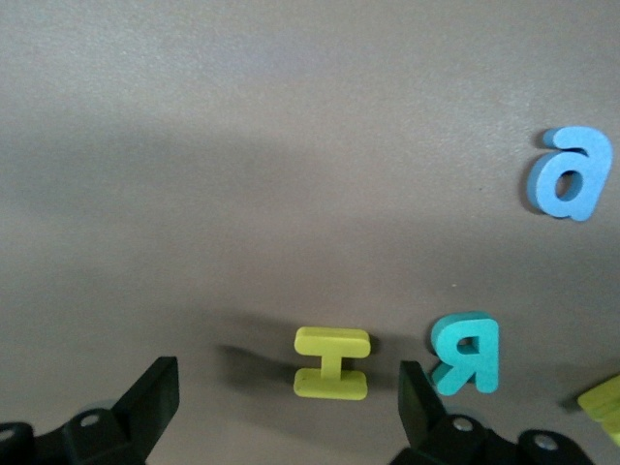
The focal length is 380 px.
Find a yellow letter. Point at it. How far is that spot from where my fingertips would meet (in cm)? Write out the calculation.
Where the fingertips would meet: at (289, 378), depth: about 16.4 cm
Yellow letter: at (331, 363), depth: about 15.9 cm
Forward = object depth - fingertip depth = 15.9 - 16.4 = -0.5 cm
Right of the fingertips: about 1.8 cm
Down from the fingertips: about -0.8 cm
Total distance = sqrt(forward^2 + right^2 + down^2) = sqrt((-0.5)^2 + 1.8^2 + (-0.8)^2) = 2.0 cm
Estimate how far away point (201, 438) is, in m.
0.176
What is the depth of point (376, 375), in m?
0.165
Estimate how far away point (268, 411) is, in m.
0.171
